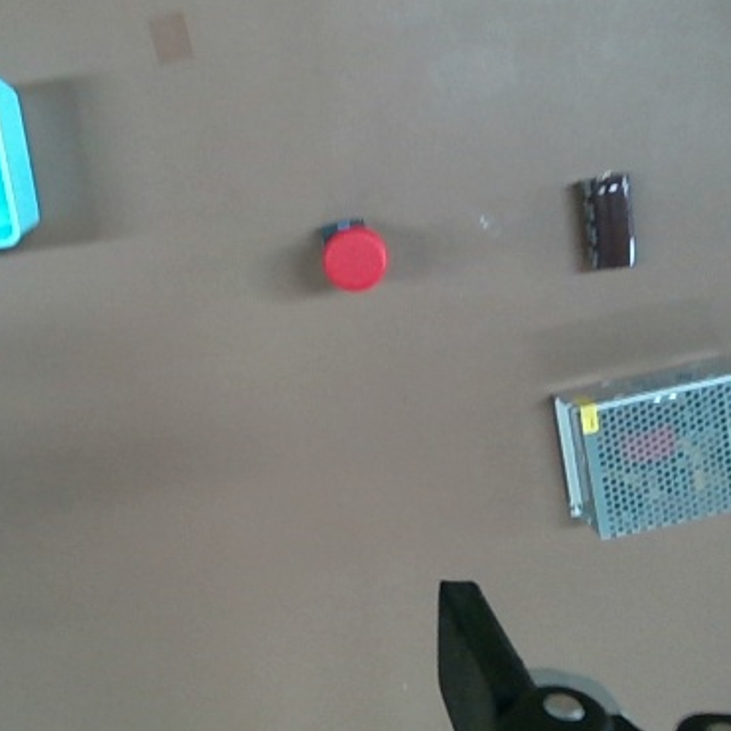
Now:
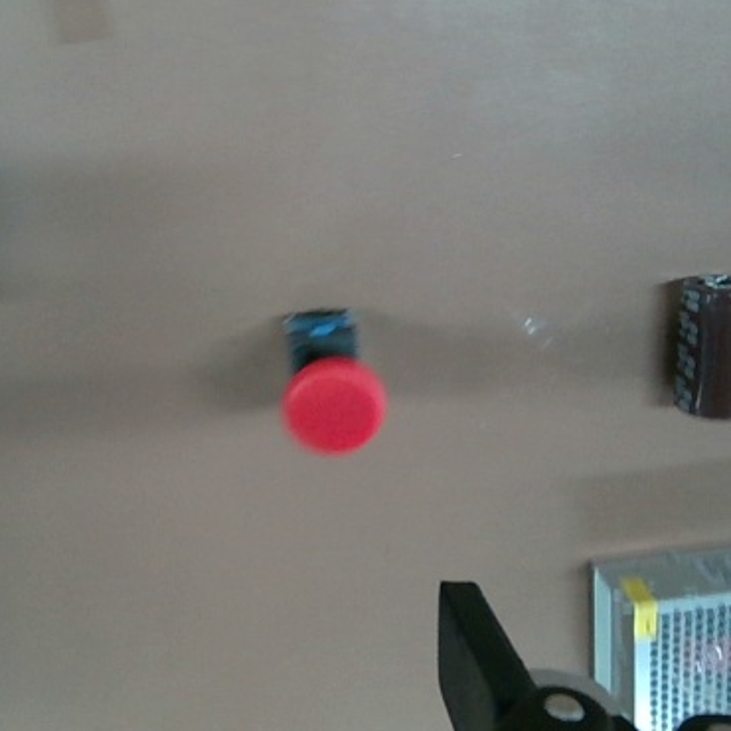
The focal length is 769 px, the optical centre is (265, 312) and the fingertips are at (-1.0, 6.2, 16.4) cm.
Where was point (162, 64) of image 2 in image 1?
[228, 70]
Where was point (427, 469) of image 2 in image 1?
[426, 332]
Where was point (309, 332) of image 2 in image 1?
[335, 227]
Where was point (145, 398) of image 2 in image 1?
[230, 290]
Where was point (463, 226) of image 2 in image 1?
[430, 156]
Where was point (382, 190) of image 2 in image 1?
[374, 136]
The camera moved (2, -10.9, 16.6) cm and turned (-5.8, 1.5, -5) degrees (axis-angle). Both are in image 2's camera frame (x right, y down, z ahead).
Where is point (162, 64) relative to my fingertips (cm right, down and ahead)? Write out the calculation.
Same point in image 1: (228, 70)
Lens distortion: small
With the camera's turn undone = (228, 70) rotated by (5.8, -1.5, 5) degrees = (232, -22)
Shift in y = -22 - 64 = -86 px
Pixels from centre = -22 - 312 = -334 px
Depth = (focal length * move down - pixels from centre * move ahead) / shift = (769 * (-10.9) - (-334) * 16.6) / (-86) = (-8382.1 - (-5544.4)) / (-86) = -2837.7 / (-86) = 33.0 cm
Right of the camera = (x - centre x) * depth / focal length = (162 - 265) * 33.0 / 769 = -4.4 cm
Down from the camera = (y - centre y) * depth / focal length = (64 - 312) * 33.0 / 769 = -10.6 cm
Offset = (right, down, depth) - fingertips = (-4.4, -10.6, 33.0) - (-1.0, 6.2, 16.4) = (-3.4, -16.8, 16.6) cm
Between the fingers? no
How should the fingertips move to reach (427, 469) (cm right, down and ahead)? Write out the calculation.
Same point in image 1: (426, 332)
Lens distortion: small
With the camera's turn undone = (426, 332) rotated by (5.8, -1.5, 5) degrees = (406, 267)
Shift in y = 267 - 469 = -202 px
Pixels from centre = 267 - 312 = -45 px
Depth = (focal length * move down - pixels from centre * move ahead) / shift = (769 * (-10.9) - (-45) * 16.6) / (-202) = (-8382.1 - (-747)) / (-202) = -7635.1 / (-202) = 37.8 cm
Right of the camera = (x - centre x) * depth / focal length = (427 - 265) * 37.8 / 769 = 8.0 cm
Down from the camera = (y - centre y) * depth / focal length = (469 - 312) * 37.8 / 769 = 7.7 cm
Offset = (right, down, depth) - fingertips = (8.0, 7.7, 37.8) - (-1.0, 6.2, 16.4) = (9.0, 1.5, 21.4) cm
Between the fingers? no
